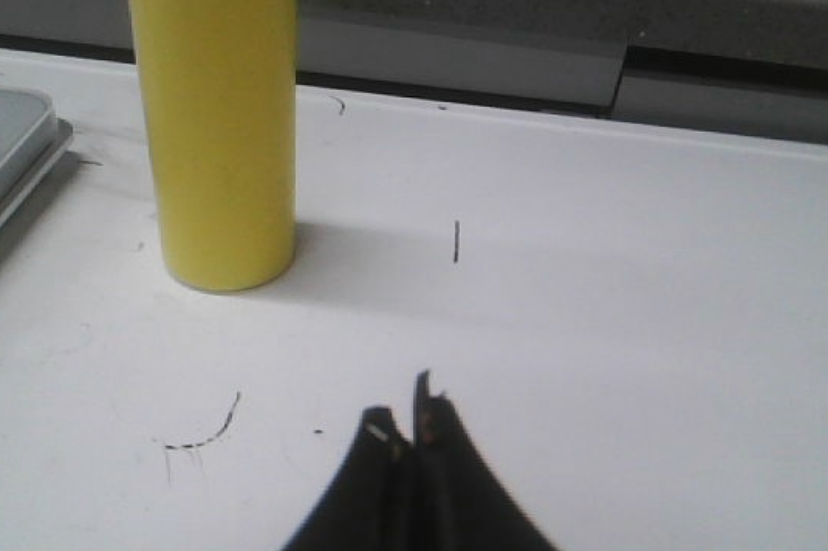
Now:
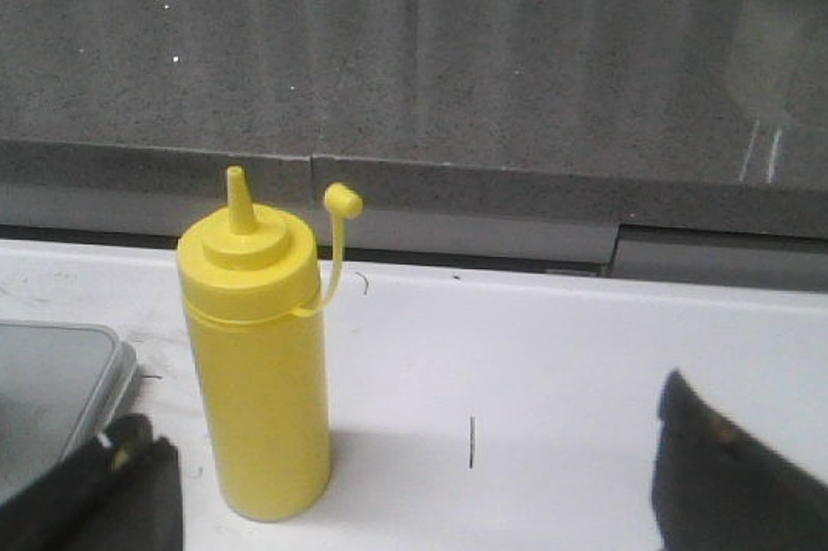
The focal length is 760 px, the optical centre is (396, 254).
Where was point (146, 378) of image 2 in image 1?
[83, 163]
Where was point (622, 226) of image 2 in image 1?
[629, 54]
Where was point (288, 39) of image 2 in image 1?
out of view
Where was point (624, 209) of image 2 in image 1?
[634, 26]
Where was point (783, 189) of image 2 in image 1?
[808, 7]
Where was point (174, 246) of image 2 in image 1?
[127, 59]
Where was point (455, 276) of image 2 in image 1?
[442, 107]
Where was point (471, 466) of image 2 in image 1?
[455, 261]
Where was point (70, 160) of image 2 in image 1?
out of view
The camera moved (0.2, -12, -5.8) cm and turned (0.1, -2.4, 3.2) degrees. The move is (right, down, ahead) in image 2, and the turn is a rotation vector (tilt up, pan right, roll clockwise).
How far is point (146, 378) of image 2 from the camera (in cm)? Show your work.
Match in image 1: (83, 163)
Lens distortion: small
Corrected for the turn = (83, 163) rotated by (-0.1, 2.4, -3.2) degrees = (115, 182)
Shift in y = 182 − 378 = -196 px
Pixels from centre = 182 − 254 = -72 px
Depth = (focal length × move down − pixels from centre × move ahead) ÷ shift = (760 × (-12) − (-72) × (-5.8)) ÷ (-196) = (-9120 − 417.6) ÷ (-196) = -9537.6 ÷ (-196) = 48.7 cm
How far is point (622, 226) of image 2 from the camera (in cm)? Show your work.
Match in image 1: (629, 54)
Lens distortion: small
Corrected for the turn = (629, 54) rotated by (-0.1, 2.4, -3.2) degrees = (652, 39)
Shift in y = 39 − 226 = -187 px
Pixels from centre = 39 − 254 = -215 px
Depth = (focal length × move down − pixels from centre × move ahead) ÷ shift = (760 × (-12) − (-215) × (-5.8)) ÷ (-187) = (-9120 − 1247) ÷ (-187) = -10367 ÷ (-187) = 55.4 cm
